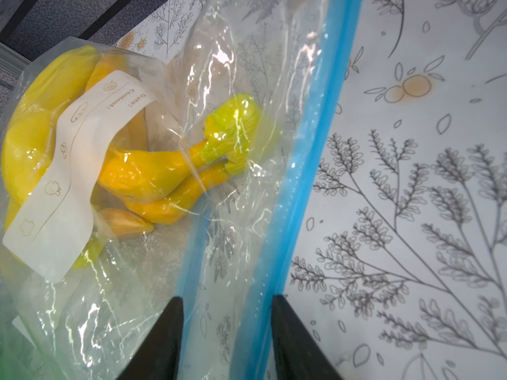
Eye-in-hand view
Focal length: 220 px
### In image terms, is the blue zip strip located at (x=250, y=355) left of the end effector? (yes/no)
no

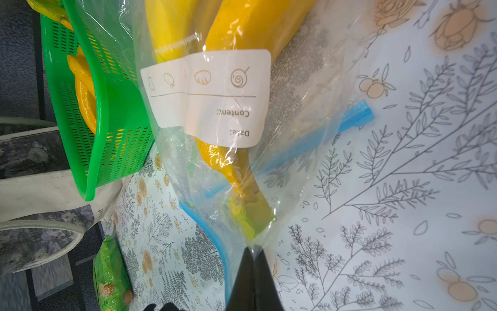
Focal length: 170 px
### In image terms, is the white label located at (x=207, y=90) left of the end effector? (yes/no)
yes

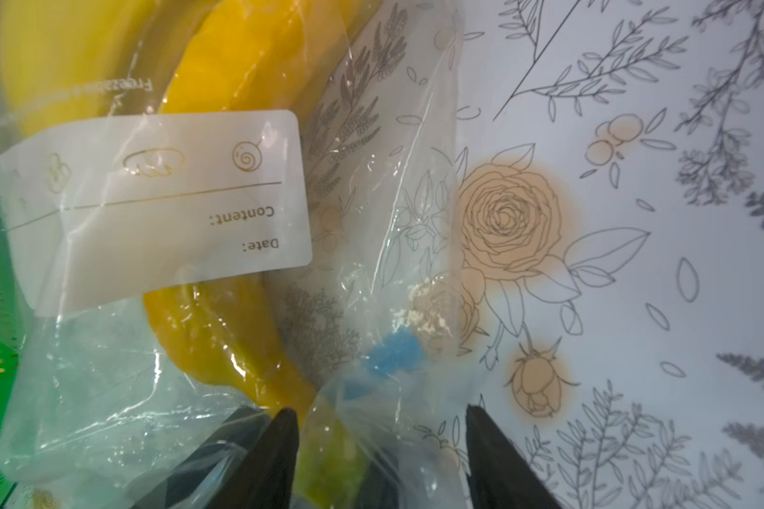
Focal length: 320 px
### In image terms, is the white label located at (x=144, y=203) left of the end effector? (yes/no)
yes

